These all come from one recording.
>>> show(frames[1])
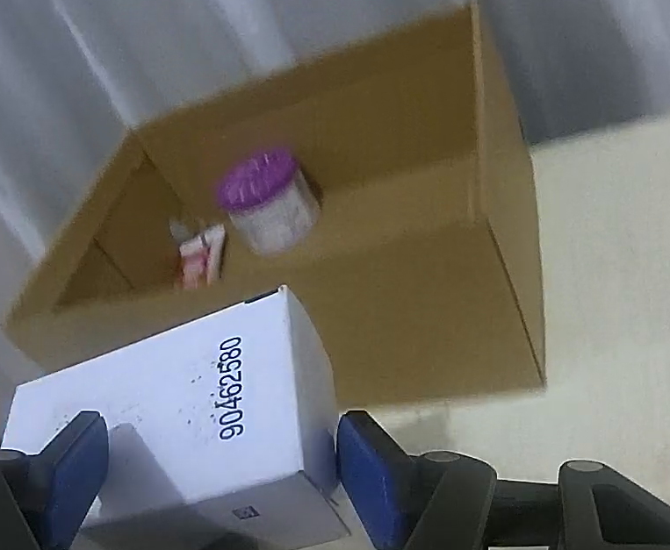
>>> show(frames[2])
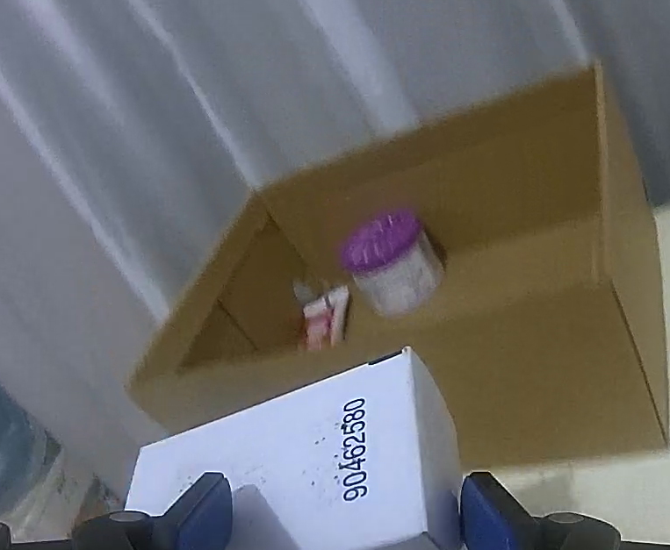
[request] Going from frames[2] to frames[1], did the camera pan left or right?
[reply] Right
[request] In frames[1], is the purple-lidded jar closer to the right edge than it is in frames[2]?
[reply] No
